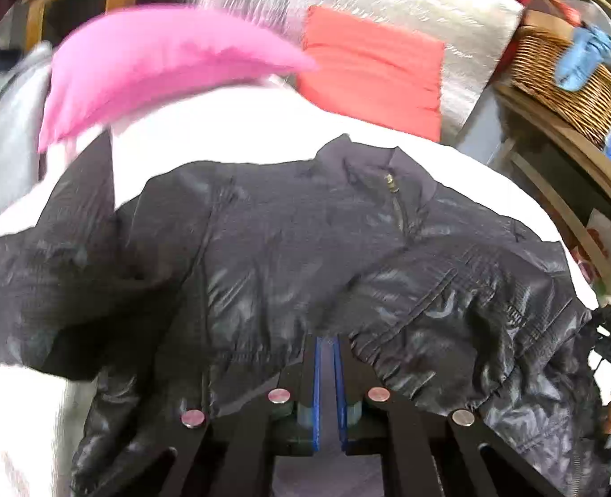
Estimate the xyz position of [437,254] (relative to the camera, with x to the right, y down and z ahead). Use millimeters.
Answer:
(119, 3, 227)

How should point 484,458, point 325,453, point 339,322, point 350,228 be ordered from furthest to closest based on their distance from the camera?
point 350,228 → point 339,322 → point 325,453 → point 484,458

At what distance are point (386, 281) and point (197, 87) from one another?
1.284ft

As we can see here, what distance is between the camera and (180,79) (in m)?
0.308

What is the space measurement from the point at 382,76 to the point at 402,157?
0.375 meters

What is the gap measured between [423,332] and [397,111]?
61.6 centimetres

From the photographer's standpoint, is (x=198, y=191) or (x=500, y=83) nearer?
(x=198, y=191)

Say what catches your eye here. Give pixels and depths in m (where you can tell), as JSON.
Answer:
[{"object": "black jacket", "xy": [277, 250], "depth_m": 0.209}, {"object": "wicker basket", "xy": [592, 107]}, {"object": "pink pillow", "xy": [152, 68], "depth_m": 0.252}, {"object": "red cushion", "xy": [371, 71], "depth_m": 0.586}]

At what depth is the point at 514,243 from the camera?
28.3 centimetres

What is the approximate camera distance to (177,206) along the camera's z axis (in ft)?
0.685

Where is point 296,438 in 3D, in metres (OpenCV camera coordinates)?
(-0.003, 0.048, 0.058)

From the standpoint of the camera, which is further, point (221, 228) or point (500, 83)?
point (500, 83)

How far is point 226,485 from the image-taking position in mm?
38

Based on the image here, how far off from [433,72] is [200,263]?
826 millimetres

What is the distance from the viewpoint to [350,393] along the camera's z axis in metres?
0.070

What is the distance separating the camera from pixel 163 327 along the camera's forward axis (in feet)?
0.479

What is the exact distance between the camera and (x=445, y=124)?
82.4 centimetres

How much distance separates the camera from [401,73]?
0.598 meters
